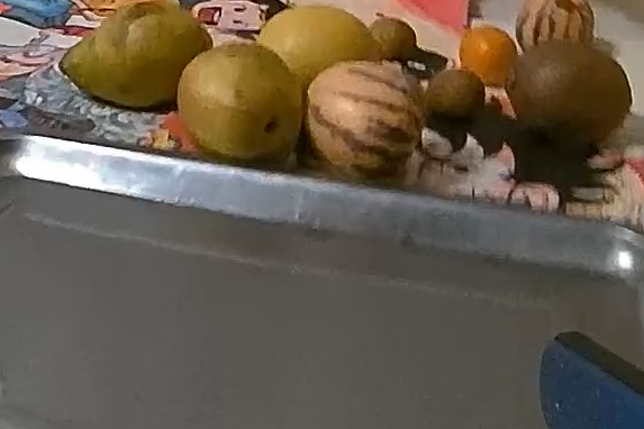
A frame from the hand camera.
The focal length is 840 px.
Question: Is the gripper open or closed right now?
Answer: It can't be told from this photo, since only a blue piece at the lower right edge that may be part of the gripper is in view.

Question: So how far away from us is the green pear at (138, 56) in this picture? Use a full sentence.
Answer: Along the camera's viewing axis, the green pear at (138, 56) is 40.0 centimetres out.

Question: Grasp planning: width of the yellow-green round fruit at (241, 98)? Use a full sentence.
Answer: The yellow-green round fruit at (241, 98) measures 5.2 centimetres across.

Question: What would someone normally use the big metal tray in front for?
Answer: It is normally used for holding, carrying or serving food and other items.

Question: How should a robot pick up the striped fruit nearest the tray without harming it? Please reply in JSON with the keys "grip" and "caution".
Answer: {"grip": "close gently around its rounded sides", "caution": "avoid squeezing hard, and watch for the fruits right beside it"}

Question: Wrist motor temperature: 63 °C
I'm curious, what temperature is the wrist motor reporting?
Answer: 63 °C

